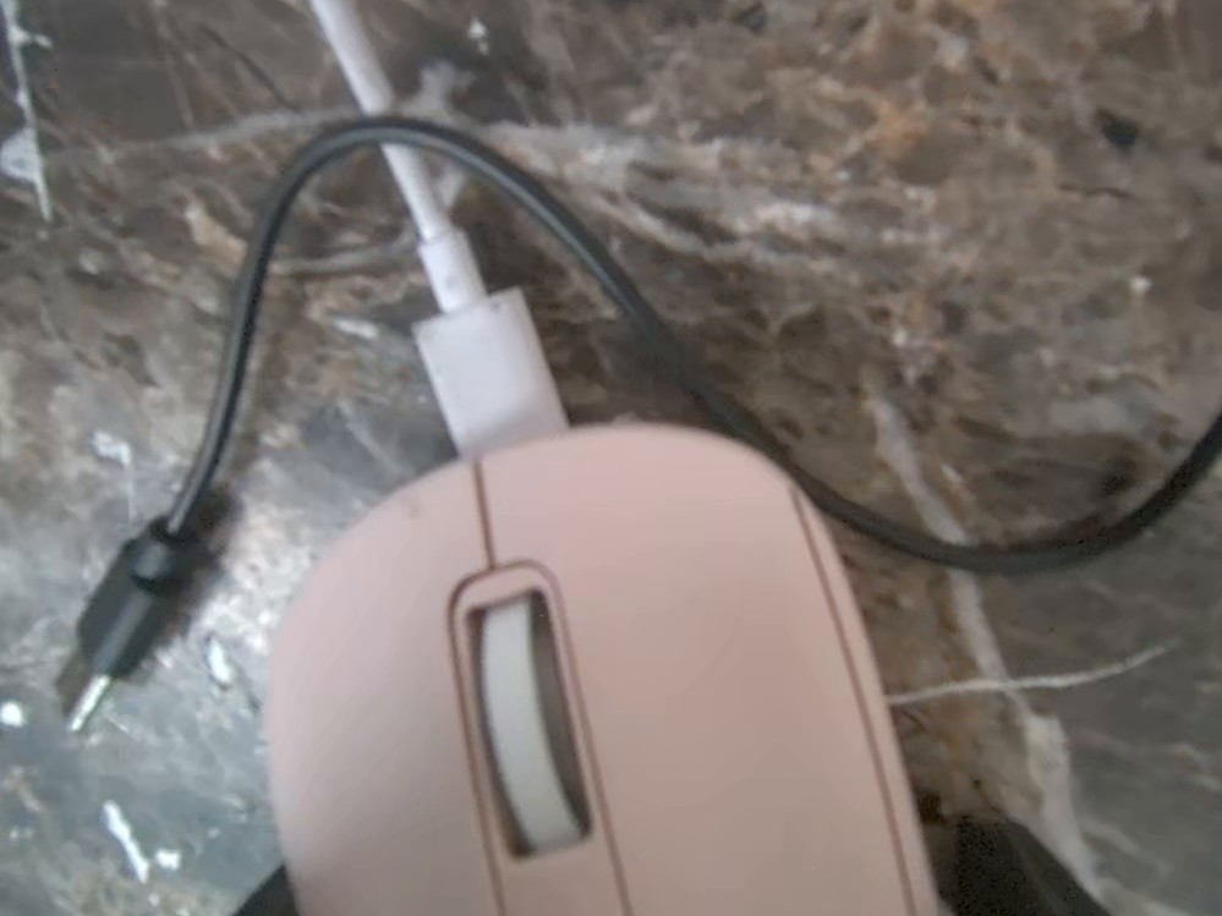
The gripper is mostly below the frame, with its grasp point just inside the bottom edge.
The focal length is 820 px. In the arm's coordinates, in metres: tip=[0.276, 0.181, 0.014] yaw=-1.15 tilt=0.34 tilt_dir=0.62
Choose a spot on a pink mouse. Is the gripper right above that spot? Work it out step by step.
Pink mouse: pixel (609, 796)
Spot straight below the gripper: (665, 873)
Error right in the picture: about -0.004 m
Error up in the picture: about 0.024 m
Picture right, in the arm's axes = (cos(yaw), sin(yaw)) = (cos(-1.15), sin(-1.15)) = (0.408, -0.913)
Picture up, in the arm's axes = (-sin(yaw), cos(yaw)) = (0.913, 0.408)
Move = error right * picture right + error up * picture up = -0.004 * (0.408, -0.913) + 0.024 * (0.913, 0.408) = (0.020, 0.013) m
Target = tip + move = (0.276, 0.181) + (0.020, 0.013) = (0.296, 0.194) m
Length of the move = sqrt(0.020^2 + 0.013^2) = 0.024 m
Lined up (within 0.02 m)? 0.024 >= 0.02, so no
